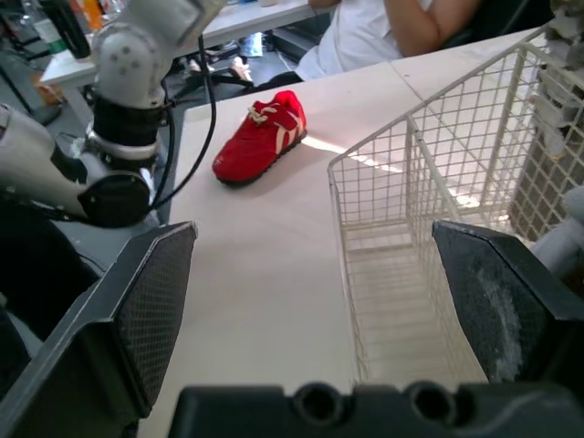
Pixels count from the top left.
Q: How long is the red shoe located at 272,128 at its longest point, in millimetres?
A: 155 millimetres.
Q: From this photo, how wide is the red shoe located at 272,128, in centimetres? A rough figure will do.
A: 7 centimetres or so.
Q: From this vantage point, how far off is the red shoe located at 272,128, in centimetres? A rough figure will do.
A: Around 47 centimetres.
